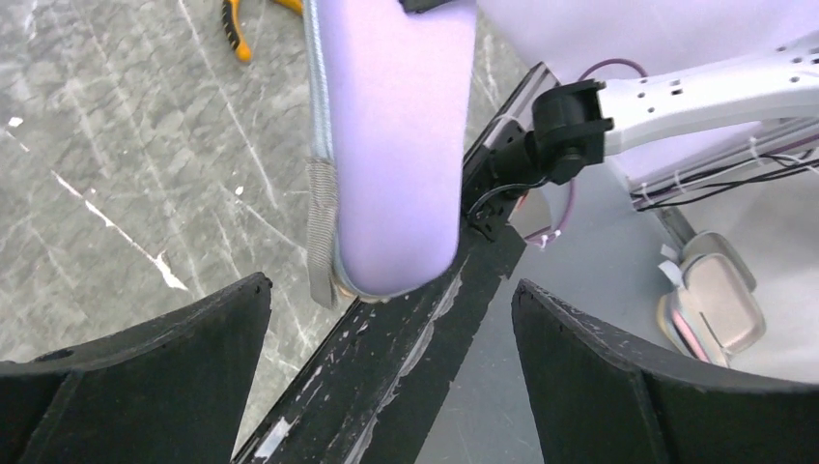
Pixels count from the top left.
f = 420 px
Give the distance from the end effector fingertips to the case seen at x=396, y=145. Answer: 6.2 centimetres
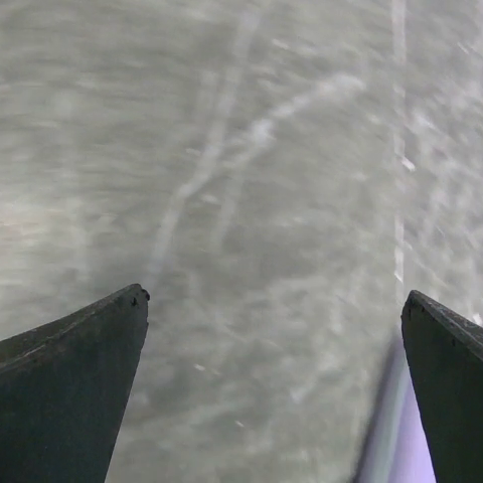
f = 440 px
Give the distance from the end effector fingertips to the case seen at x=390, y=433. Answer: 21.9 centimetres
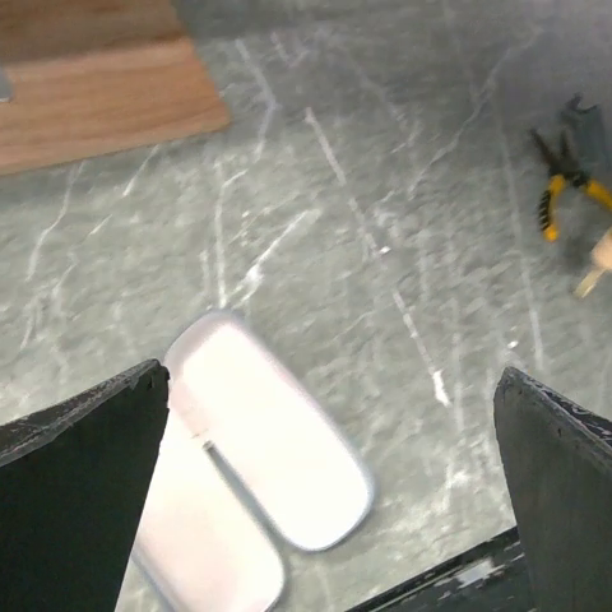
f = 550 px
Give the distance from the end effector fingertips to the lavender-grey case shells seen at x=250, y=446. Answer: 26.6 centimetres
